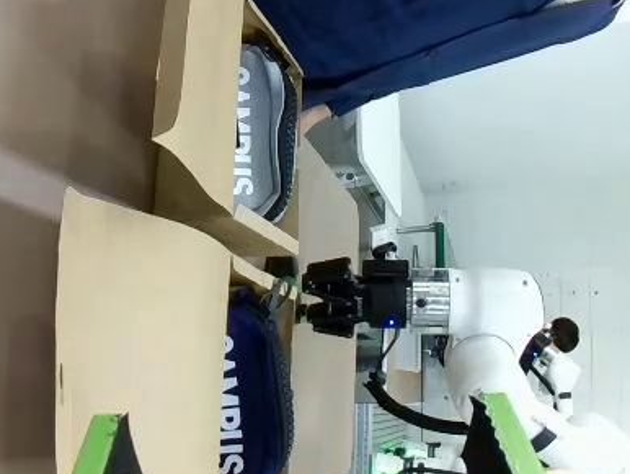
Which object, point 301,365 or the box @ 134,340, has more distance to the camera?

point 301,365

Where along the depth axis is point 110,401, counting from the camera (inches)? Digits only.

13.3

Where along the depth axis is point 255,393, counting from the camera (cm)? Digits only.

58.3

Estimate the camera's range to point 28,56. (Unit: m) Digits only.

0.392

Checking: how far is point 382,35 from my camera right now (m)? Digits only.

0.804

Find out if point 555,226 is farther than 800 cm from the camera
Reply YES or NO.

NO.

